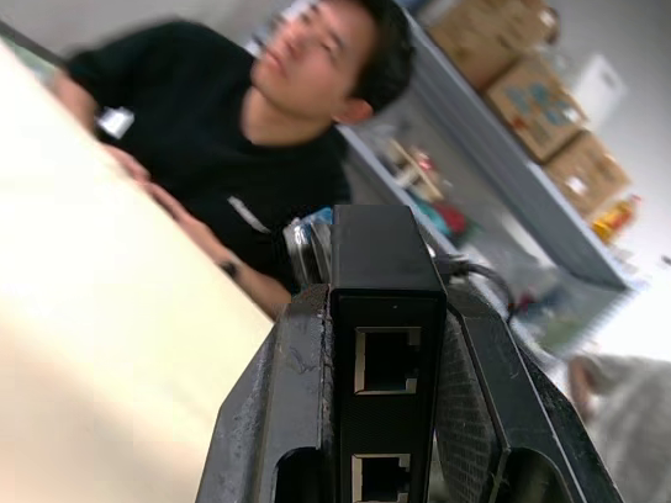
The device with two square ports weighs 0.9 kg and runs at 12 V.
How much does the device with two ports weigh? The device weighs 0.9 kg.
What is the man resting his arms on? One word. Table
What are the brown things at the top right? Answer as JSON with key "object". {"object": "cardboard boxes"}
What is the depth value of the spot at pixel x=244, y=104? Measure in inches. Just the number. 34.1
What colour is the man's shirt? The man's shirt is black.
How far off is the person at x=232, y=127 from whoever took this picture? Measure in inches. Just the number. 34.1
Which of the spot at pixel x=95, y=149 or the box at x=385, y=376 is the shorter distance from the camera? box at x=385, y=376
